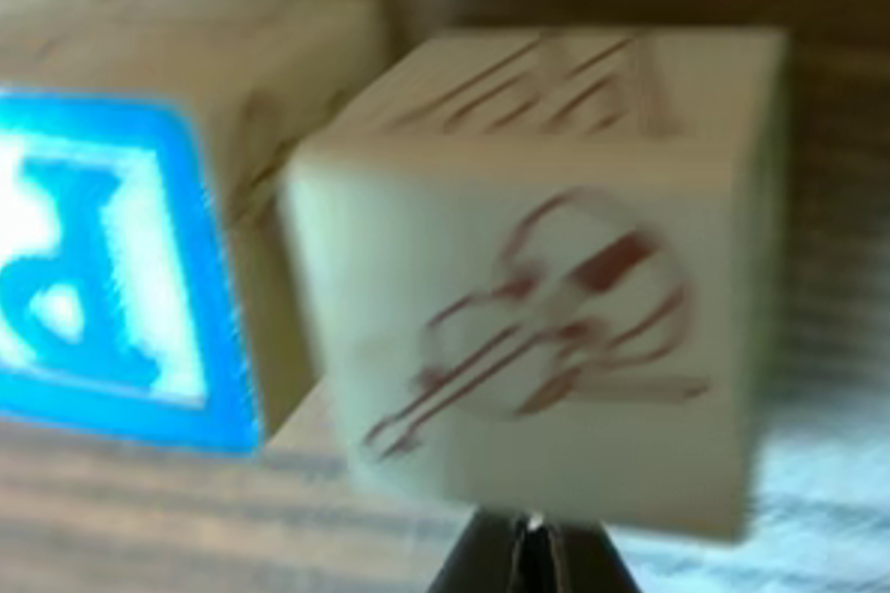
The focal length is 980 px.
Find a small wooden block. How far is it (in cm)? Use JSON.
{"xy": [534, 190], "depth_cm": 6.1}
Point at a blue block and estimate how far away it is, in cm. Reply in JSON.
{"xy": [49, 181], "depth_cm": 7.0}
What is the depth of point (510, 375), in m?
0.067
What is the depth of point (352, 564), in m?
0.126
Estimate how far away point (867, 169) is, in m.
0.083
